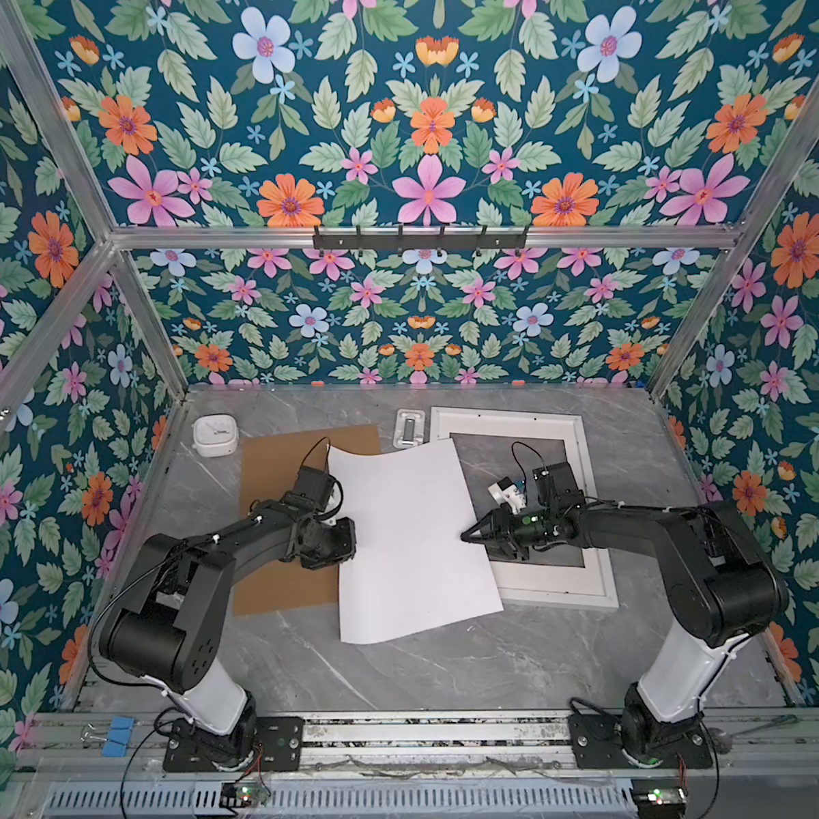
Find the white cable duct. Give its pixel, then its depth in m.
(607, 797), 0.711 m
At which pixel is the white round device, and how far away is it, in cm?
(213, 435), 109.4 cm
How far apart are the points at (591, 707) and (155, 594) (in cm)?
66.7
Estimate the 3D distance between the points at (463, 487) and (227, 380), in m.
0.651
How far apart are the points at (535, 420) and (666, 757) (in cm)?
65.4
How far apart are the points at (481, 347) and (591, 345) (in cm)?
25.7
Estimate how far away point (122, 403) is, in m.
1.034
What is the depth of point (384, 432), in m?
1.135
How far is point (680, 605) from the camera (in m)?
0.526
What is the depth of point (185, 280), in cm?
103.2
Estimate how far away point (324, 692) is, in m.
0.805
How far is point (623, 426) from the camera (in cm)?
115.1
